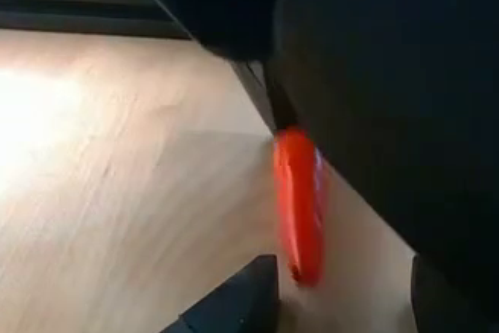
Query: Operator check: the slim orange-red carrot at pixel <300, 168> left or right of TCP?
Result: Left.
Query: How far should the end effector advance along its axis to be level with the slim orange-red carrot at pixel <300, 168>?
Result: 1.1 in.
